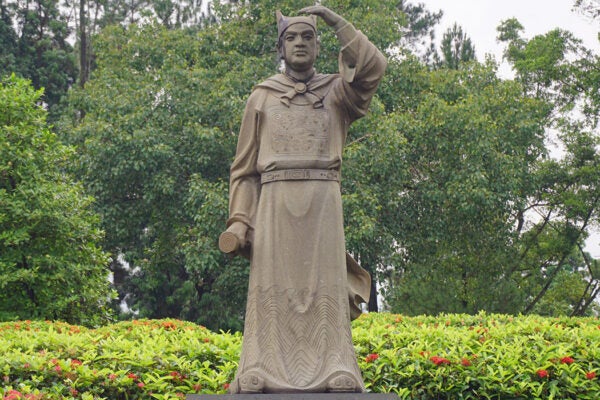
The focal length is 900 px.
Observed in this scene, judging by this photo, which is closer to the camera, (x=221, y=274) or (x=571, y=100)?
(x=221, y=274)

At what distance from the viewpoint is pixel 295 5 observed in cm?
1834

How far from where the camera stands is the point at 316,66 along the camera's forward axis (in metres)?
18.0

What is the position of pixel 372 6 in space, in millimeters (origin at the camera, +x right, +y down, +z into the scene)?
(1617, -4316, 20016)

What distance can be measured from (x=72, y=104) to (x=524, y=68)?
1085 cm

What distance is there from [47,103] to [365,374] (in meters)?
19.4

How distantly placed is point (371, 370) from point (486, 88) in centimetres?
1288

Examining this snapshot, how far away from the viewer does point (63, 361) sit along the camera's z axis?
7.25 m

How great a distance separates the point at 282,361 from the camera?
5.28 metres

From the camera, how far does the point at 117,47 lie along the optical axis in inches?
849

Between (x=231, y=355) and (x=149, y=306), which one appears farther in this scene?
(x=149, y=306)

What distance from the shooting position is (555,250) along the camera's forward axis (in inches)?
845

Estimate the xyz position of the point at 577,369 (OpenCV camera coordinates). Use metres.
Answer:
(2.33, 1.42, 7.53)

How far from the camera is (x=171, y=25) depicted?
2584cm

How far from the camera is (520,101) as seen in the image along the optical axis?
63.5ft

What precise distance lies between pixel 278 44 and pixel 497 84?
1475cm

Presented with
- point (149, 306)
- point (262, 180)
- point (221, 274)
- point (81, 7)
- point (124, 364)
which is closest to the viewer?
point (262, 180)

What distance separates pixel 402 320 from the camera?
1224 cm

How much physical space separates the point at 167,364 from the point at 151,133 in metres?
9.85

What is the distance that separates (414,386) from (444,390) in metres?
0.24

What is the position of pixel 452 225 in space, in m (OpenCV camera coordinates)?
(3.09, 0.52, 18.20)

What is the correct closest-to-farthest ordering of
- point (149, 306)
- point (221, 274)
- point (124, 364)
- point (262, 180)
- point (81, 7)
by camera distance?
point (262, 180) < point (124, 364) < point (221, 274) < point (149, 306) < point (81, 7)

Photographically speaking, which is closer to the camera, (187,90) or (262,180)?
(262,180)
